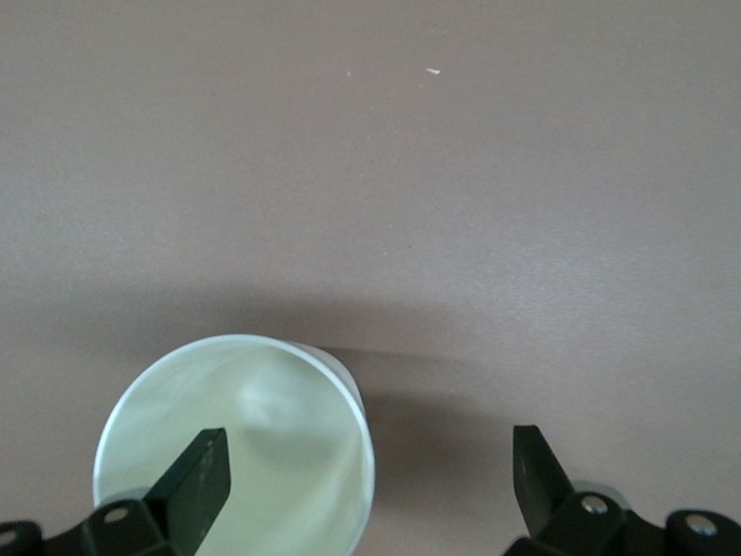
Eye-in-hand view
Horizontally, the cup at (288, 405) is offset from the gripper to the left.
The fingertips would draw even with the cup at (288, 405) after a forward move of 0.04 metres.
